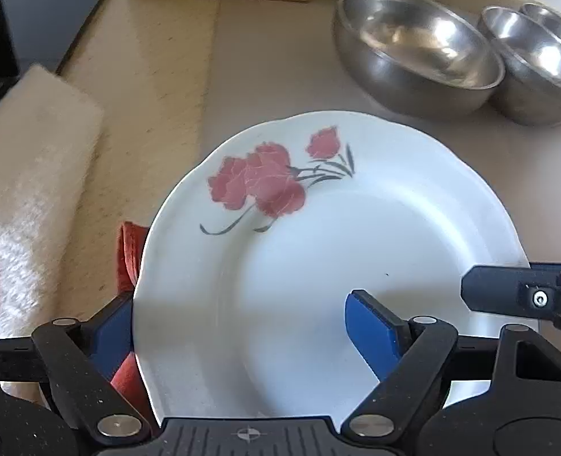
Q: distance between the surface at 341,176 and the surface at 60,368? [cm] 13.1 centimetres
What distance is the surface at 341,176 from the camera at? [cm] 17.4 centimetres
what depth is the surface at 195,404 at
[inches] 5.0 inches
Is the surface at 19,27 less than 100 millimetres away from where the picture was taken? No
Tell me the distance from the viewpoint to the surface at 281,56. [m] 0.290 metres
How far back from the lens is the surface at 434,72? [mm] 274 millimetres
